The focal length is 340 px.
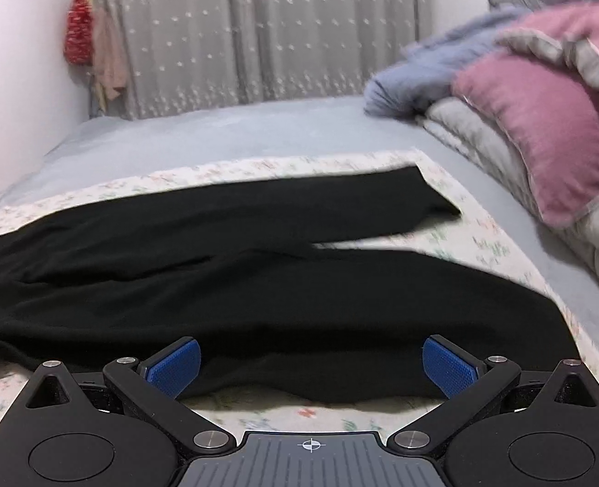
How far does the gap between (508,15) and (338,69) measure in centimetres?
136.6

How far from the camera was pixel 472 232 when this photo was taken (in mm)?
425

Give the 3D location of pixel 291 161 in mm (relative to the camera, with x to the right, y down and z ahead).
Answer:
(-17, -169, 697)

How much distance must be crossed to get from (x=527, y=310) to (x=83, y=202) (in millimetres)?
796

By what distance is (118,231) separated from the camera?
477mm

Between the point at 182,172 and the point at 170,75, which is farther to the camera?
the point at 170,75

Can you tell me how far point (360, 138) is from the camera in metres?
0.819

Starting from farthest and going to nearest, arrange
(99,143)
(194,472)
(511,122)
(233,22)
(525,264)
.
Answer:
(233,22), (99,143), (511,122), (525,264), (194,472)

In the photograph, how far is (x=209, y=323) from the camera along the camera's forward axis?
0.308 metres

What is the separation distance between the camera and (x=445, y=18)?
1711mm

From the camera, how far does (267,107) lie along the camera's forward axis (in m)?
1.285

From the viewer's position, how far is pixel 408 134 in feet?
2.751

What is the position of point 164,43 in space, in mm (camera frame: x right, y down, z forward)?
(-936, -1365, 1933)

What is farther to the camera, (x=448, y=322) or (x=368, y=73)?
(x=368, y=73)

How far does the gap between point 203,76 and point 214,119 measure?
3.905 feet

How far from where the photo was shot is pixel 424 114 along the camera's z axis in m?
0.891

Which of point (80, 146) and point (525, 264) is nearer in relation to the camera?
point (525, 264)

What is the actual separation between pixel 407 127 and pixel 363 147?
0.246 m

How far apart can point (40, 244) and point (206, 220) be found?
315 millimetres

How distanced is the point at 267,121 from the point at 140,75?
5.395 ft

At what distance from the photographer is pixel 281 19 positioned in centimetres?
189.4

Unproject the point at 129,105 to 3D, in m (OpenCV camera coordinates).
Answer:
(-1.240, -1.005, 2.141)

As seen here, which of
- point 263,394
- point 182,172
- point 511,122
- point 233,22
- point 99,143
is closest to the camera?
point 263,394
